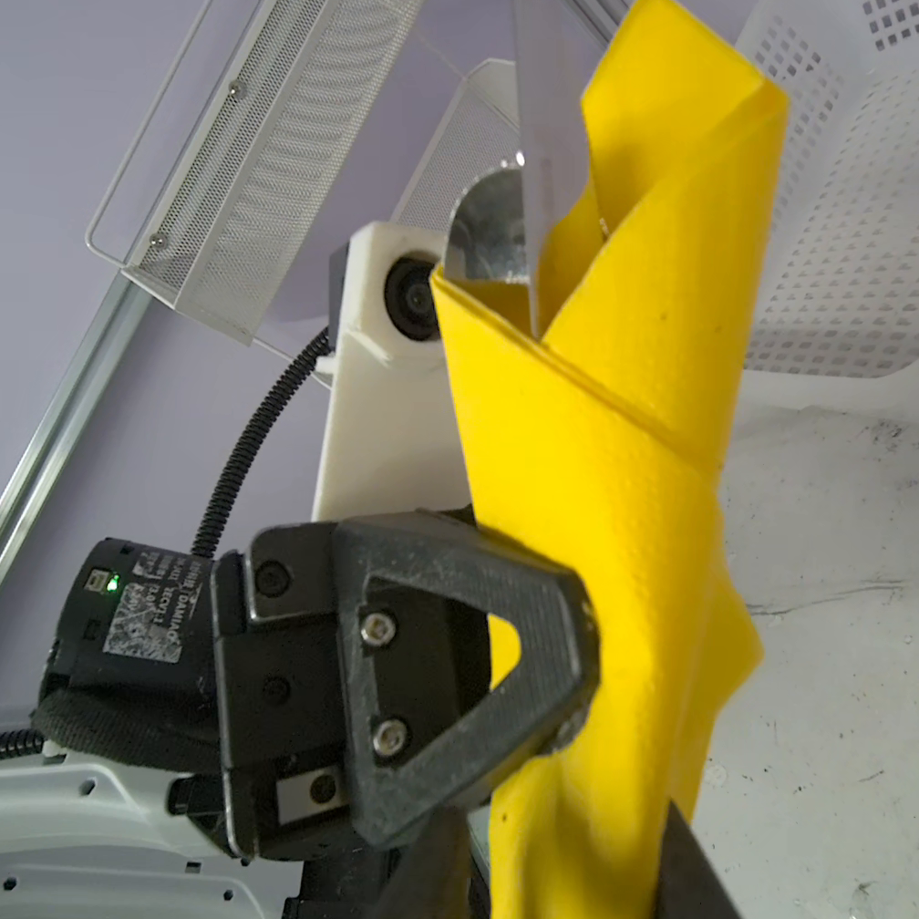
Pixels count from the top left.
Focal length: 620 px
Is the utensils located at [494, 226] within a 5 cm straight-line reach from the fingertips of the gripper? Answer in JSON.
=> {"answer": false}
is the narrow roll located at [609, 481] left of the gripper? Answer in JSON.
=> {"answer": false}
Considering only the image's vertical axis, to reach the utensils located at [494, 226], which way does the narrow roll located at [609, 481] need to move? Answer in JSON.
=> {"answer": "up"}
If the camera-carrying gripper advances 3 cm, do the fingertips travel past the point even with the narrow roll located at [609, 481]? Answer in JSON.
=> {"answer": true}
